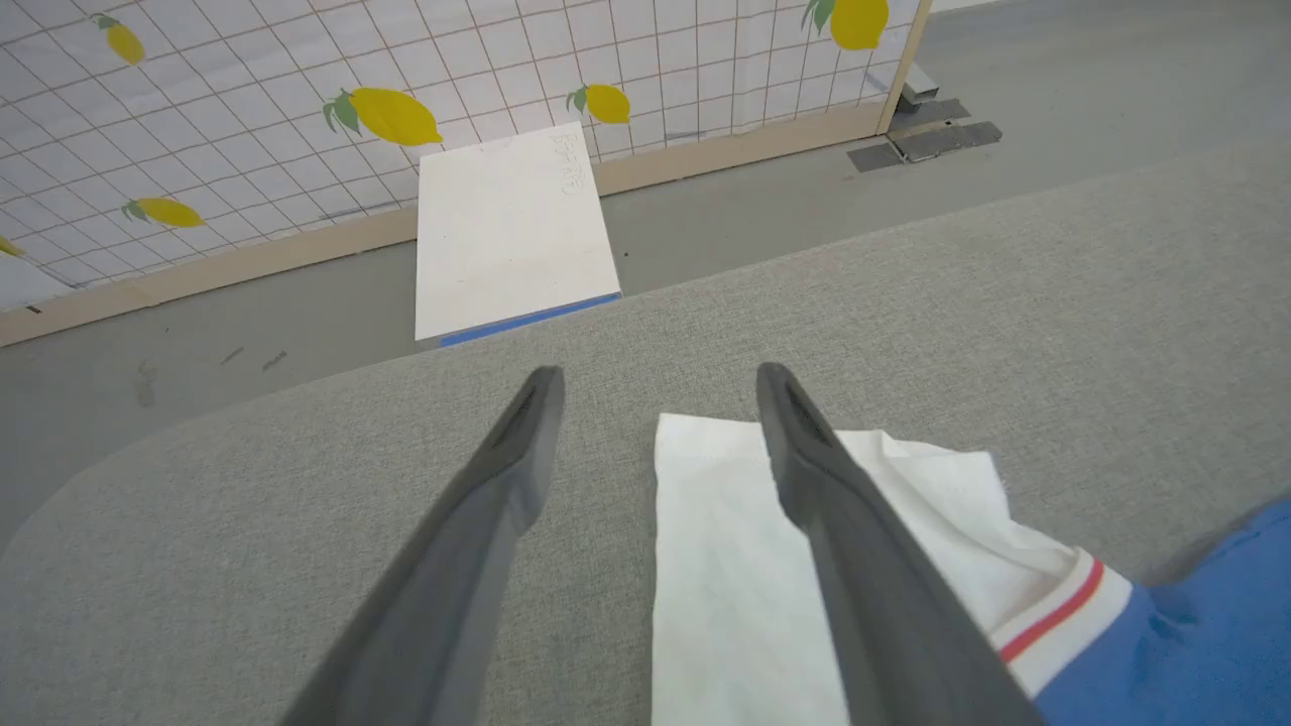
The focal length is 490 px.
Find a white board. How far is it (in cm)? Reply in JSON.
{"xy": [509, 227], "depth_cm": 57.1}
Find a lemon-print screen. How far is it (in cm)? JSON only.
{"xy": [303, 102], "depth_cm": 54.7}
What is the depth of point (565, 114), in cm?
63.5
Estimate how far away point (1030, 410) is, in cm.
19.1
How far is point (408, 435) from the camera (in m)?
0.22
